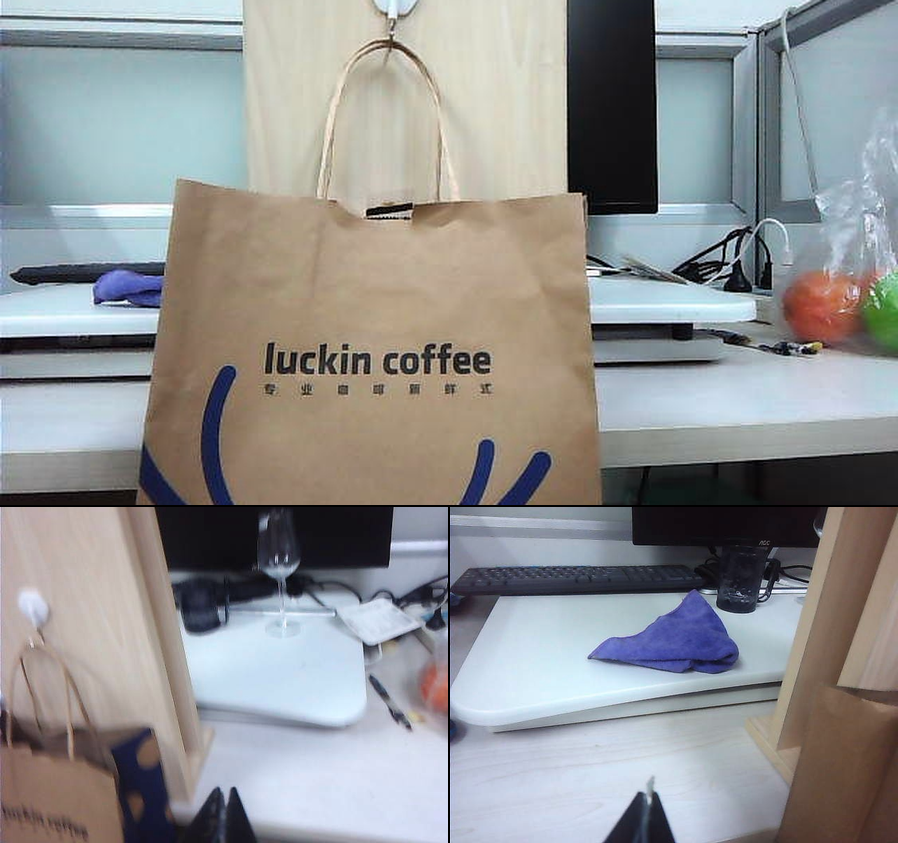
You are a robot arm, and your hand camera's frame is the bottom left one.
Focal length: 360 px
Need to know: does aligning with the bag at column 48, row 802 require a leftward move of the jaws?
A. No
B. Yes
B. Yes
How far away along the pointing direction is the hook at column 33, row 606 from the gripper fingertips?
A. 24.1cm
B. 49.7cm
A. 24.1cm
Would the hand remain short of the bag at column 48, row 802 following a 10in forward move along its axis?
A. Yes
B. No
B. No
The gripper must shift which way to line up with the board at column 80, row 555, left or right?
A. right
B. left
B. left
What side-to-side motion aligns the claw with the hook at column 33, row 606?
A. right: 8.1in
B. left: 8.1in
B. left: 8.1in
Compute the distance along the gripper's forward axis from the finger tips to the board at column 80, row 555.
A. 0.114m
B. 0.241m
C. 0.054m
B. 0.241m
